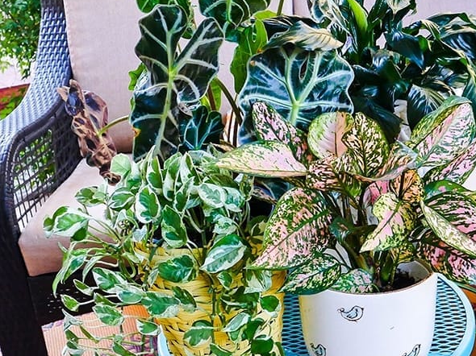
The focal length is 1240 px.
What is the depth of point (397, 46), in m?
1.696
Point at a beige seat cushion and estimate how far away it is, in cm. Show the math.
Position in the image: (33, 230)
Edge pixels: (27, 274), (85, 163)
Apparent size = √((85 - 27)² + (274 - 163)²) = 125 px
True size ≈ 23.7 cm
Distance from the camera = focal length × true size / apparent size = 1240 × 23.7 / 125 = 235.1 cm
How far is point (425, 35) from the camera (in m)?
1.740
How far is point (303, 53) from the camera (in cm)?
163.6
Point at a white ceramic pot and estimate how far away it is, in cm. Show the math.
Position in the image: (369, 337)
Edge pixels: (307, 349), (433, 322)
Apparent size = √((433 - 307)² + (349 - 322)²) = 129 px
True size ≈ 18.0 cm
Distance from the camera = focal length × true size / apparent size = 1240 × 18.0 / 129 = 173.0 cm
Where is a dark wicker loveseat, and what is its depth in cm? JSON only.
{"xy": [52, 159], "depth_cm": 259.0}
